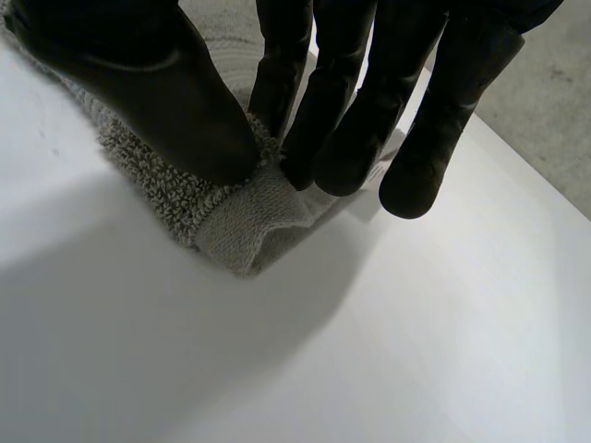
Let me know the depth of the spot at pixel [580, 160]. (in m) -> 0.525m
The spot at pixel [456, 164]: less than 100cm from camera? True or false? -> true
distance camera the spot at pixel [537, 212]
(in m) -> 0.500m
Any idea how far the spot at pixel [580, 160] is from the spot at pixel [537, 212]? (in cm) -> 11.4cm
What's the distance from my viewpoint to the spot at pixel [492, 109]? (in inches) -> 22.1in
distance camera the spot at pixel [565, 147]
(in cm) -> 52.9cm
